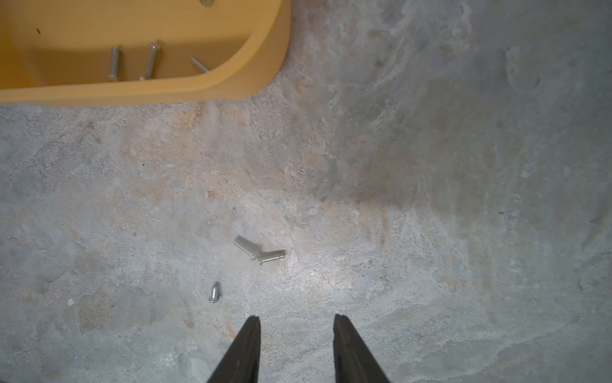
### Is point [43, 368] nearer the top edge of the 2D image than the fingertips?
No.

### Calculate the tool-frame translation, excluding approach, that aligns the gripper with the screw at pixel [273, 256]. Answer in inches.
Move 0.9 in to the left and 1.2 in down.

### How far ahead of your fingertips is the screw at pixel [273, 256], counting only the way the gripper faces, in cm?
I'd say 8.1 cm.

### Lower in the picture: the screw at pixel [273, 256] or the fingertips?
In the picture, the fingertips appear lower than the screw at pixel [273, 256].

